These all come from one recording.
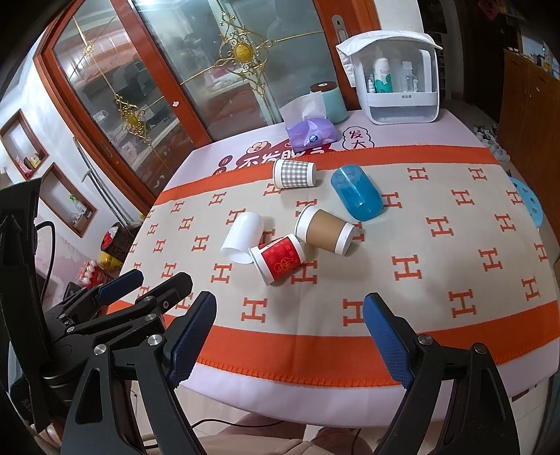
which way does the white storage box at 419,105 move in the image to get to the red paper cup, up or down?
down
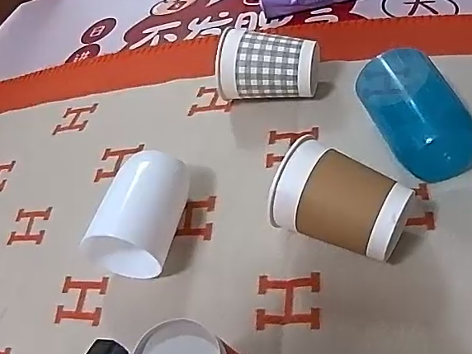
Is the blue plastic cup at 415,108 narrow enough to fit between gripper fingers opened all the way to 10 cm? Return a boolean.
true
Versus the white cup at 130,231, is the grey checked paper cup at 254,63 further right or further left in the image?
right
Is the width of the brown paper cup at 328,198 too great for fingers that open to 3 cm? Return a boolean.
true
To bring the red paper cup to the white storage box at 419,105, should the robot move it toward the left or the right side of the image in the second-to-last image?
right
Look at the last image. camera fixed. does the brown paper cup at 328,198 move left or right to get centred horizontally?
left
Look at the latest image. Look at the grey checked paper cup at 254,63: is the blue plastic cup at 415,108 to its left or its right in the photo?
right
